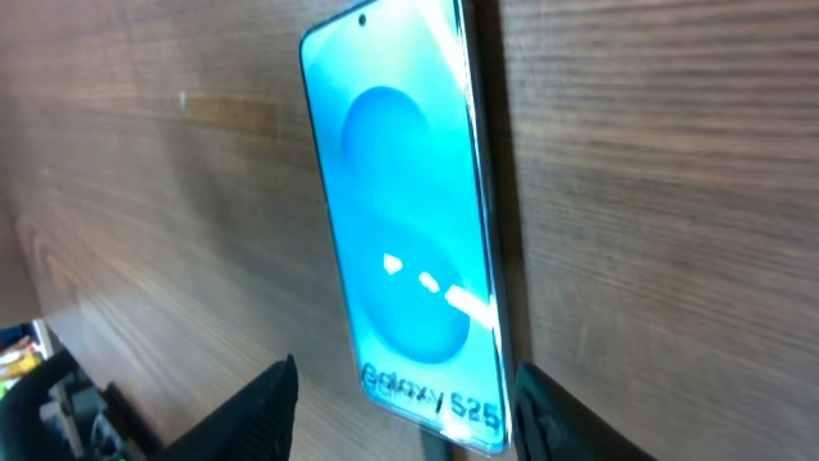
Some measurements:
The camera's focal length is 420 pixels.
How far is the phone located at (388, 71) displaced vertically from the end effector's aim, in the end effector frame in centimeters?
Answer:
up by 6.3
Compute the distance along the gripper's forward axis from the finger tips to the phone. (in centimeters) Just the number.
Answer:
6.0
